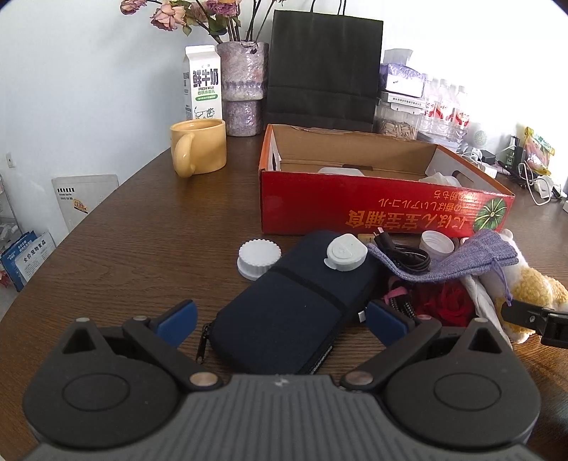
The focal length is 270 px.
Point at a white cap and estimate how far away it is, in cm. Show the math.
Position in the image: (257, 255)
Edge pixels: (239, 272), (271, 241)
Size in the image = sqrt((271 - 239)**2 + (272 - 241)**2) = 45 px
Physical size ~ 4.1 cm
Distance from the camera = focal length * physical size / size in the image = 270 * 4.1 / 45 = 24.6 cm
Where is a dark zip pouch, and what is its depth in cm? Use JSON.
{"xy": [280, 327], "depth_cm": 15.6}
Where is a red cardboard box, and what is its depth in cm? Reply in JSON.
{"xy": [300, 200], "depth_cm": 25.2}
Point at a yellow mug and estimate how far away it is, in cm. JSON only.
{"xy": [200, 139], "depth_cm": 37.7}
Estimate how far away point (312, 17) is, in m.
0.45
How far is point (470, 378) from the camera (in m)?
0.05
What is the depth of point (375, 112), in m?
0.58
